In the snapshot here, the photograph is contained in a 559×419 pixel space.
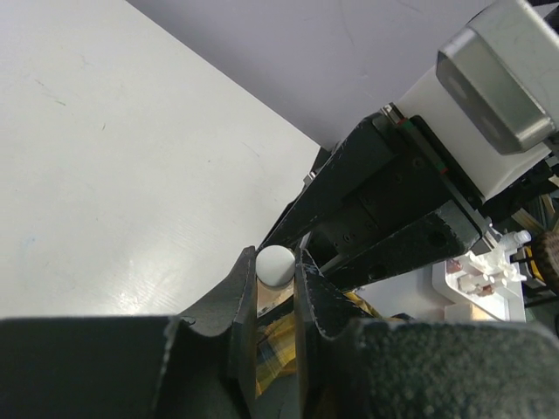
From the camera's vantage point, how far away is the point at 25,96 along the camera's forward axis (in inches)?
19.41

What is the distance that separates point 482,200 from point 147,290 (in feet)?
1.410

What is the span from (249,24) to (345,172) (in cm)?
63.6

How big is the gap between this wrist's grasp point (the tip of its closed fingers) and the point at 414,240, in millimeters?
61

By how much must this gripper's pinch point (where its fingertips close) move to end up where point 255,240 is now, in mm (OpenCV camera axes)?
(-41, 26, 435)

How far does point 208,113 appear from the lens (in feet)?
2.136

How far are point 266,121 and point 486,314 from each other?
1.959 ft

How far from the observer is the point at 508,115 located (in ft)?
0.332

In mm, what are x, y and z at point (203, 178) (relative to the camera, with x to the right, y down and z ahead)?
(-132, -62, 584)

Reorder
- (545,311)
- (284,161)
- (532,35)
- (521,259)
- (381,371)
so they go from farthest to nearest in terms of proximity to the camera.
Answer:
(545,311) → (521,259) → (284,161) → (532,35) → (381,371)

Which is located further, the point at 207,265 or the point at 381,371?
the point at 207,265

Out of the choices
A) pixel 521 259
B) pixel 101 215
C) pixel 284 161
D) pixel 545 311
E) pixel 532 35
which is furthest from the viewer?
pixel 545 311

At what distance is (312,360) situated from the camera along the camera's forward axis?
2.44 inches

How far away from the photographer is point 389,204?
0.547ft

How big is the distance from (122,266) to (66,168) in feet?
0.536

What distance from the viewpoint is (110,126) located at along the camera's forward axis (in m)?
0.540

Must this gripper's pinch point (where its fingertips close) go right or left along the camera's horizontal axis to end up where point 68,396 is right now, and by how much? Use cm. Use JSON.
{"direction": "left", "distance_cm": 1.7}

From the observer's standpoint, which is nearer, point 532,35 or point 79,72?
point 532,35

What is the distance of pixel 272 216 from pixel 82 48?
0.433 meters

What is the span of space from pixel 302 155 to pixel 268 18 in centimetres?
27.3

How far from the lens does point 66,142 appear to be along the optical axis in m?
0.494

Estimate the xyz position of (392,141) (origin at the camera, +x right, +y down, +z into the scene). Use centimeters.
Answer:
(4.8, -3.1, 14.7)

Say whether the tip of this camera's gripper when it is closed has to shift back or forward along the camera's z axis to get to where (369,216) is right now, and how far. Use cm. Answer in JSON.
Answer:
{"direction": "forward", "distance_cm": 2.7}

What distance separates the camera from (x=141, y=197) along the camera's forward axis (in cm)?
51.6

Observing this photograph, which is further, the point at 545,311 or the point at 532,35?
the point at 545,311

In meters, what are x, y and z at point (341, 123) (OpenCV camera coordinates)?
(0.136, -0.207, 0.775)

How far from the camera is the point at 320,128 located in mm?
803
